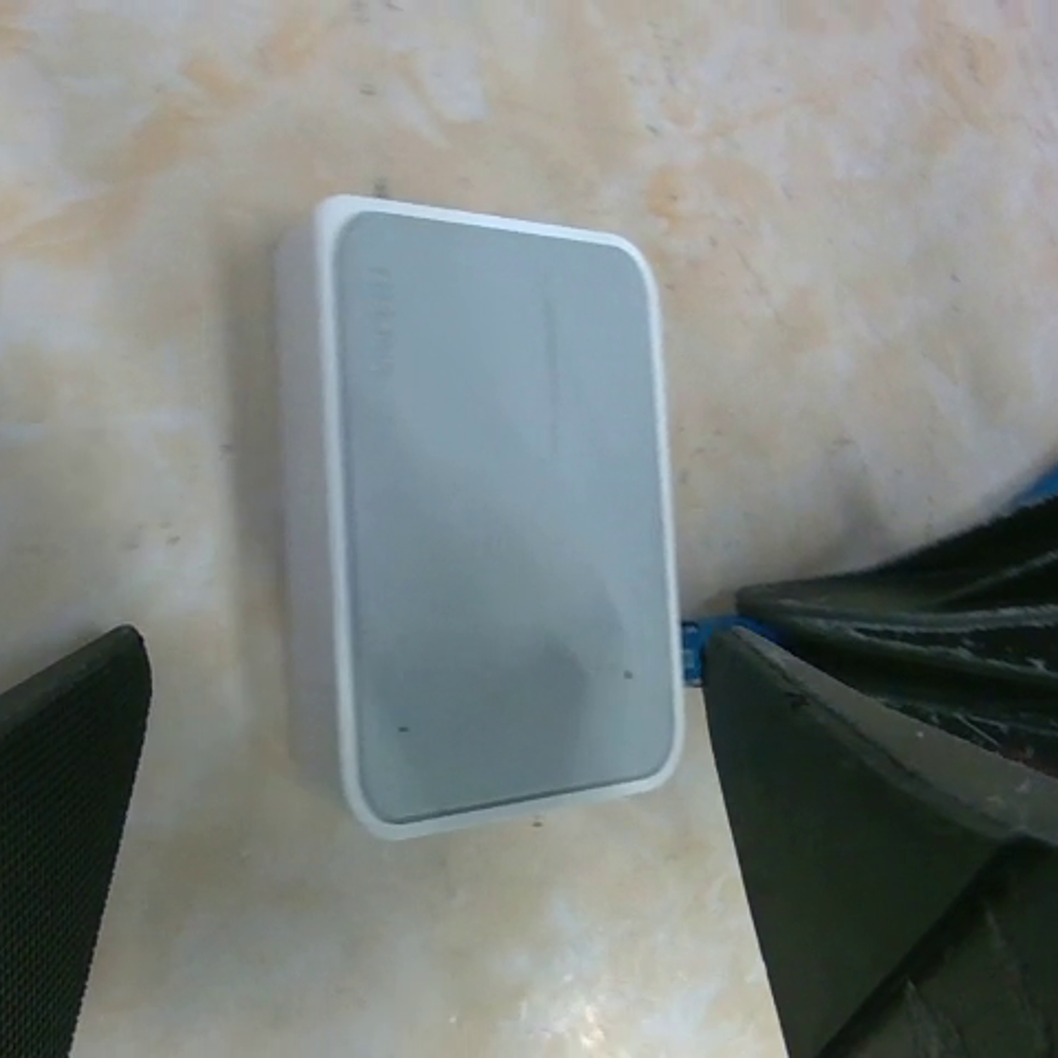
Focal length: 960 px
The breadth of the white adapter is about 7.1 centimeters.
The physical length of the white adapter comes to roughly 10.2 centimeters.
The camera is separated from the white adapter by 16.1 centimeters.
